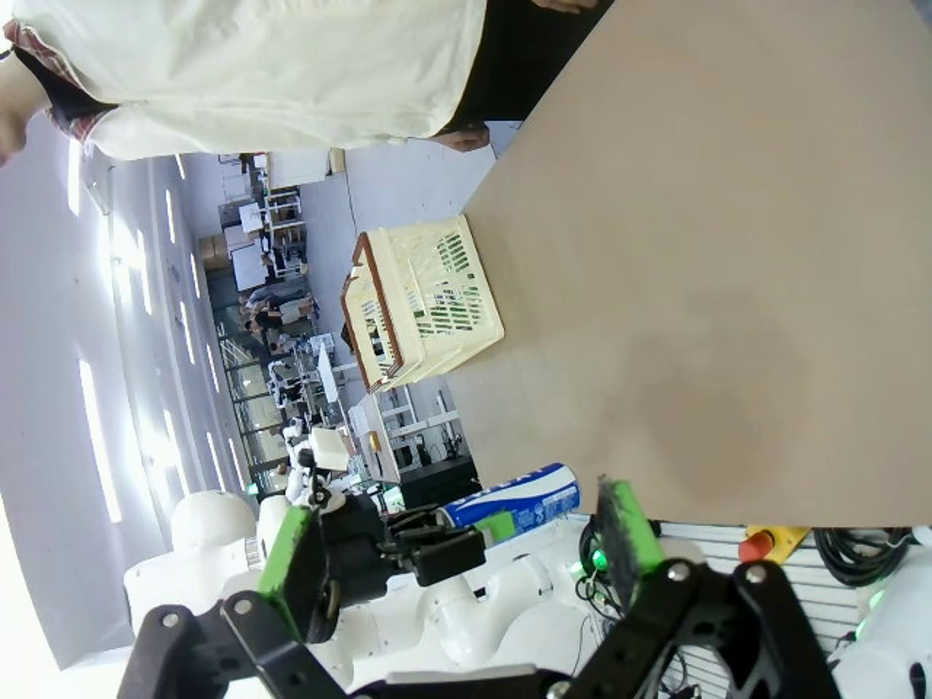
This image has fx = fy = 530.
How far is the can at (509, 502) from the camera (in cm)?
48.8
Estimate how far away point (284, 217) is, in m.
5.60
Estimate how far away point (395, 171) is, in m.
3.68
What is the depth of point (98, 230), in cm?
348.3
